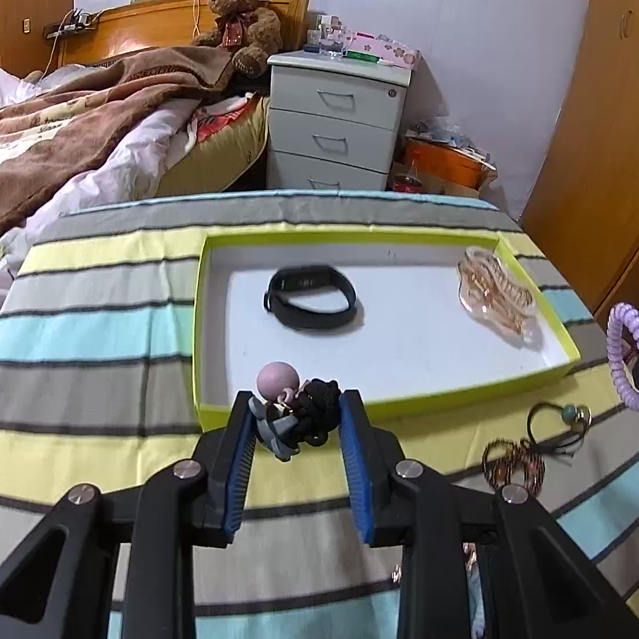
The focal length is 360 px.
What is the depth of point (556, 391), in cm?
22.6
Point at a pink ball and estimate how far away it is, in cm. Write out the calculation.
Pixel: (279, 378)
Opposite edges: (256, 388), (298, 374)
Apparent size = √((298 - 256)² + (388 - 374)²) = 44 px
Real size ≈ 1.5 cm
Depth = focal length · real size / apparent size = 360 · 1.5 / 44 = 12.3 cm
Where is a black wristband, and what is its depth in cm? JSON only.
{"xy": [310, 296], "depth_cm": 27.1}
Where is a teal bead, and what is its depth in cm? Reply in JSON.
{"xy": [570, 414], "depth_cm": 20.2}
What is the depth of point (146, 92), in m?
0.71
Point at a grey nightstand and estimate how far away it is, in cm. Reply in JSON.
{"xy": [336, 113], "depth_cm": 89.7}
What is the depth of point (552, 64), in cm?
84.3
